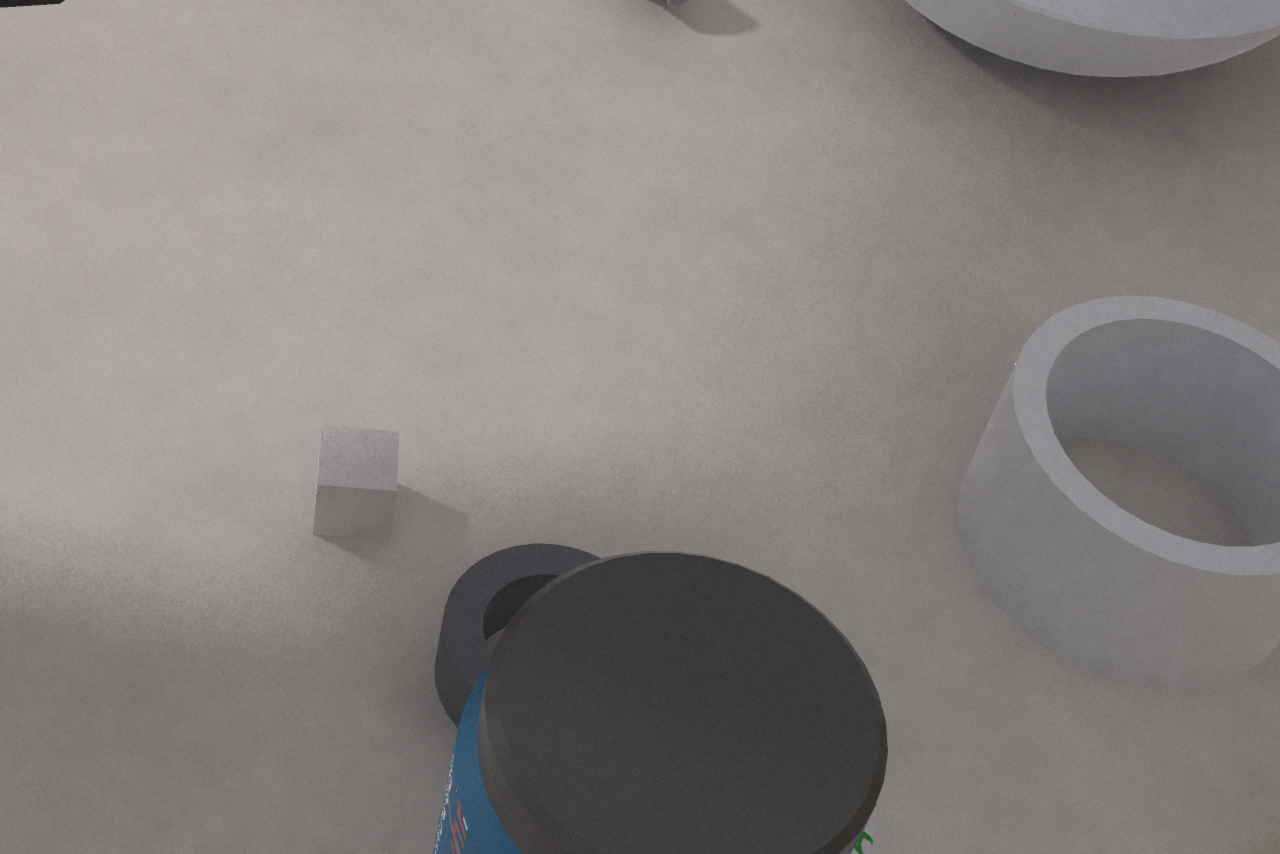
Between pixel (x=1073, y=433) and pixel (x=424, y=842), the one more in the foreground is pixel (x=424, y=842).
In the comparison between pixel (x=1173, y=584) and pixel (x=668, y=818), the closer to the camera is pixel (x=668, y=818).
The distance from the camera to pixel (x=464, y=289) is 56.7 cm.
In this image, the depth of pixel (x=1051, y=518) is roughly 49.5 cm.
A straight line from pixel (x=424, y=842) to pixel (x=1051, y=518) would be 16.9 cm long.
